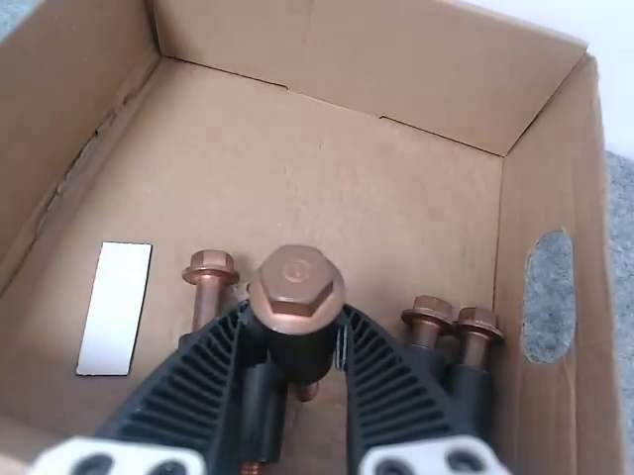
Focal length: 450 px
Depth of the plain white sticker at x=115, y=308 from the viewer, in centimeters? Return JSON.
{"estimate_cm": 17.1}
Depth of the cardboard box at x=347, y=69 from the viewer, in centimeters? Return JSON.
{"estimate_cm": 21.5}
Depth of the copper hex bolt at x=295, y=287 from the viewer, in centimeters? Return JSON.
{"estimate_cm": 10.7}
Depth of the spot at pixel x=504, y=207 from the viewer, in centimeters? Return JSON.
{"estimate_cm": 22.1}
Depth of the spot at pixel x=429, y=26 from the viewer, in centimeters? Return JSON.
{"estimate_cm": 18.9}
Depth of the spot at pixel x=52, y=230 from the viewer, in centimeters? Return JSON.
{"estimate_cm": 17.9}
